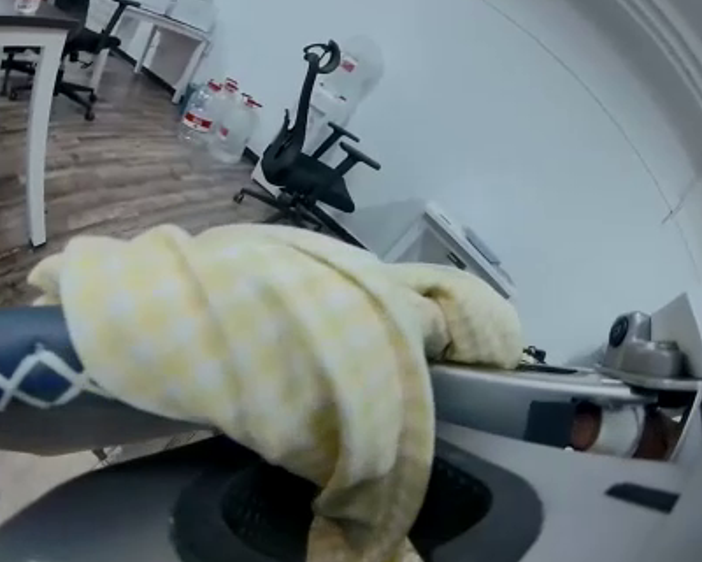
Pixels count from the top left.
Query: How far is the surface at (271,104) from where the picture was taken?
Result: 1.91 m.
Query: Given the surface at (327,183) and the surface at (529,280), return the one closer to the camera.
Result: The surface at (327,183).
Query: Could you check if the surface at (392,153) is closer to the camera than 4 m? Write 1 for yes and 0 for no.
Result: 1
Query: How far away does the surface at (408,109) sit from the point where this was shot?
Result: 1.68 m.
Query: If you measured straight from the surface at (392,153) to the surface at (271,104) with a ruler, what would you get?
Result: 1.09 m.
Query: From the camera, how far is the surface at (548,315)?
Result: 1.86 m.
